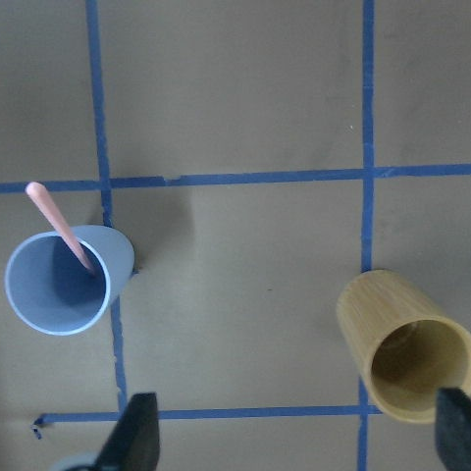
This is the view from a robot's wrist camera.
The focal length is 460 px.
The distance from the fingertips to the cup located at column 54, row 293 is 12 in.
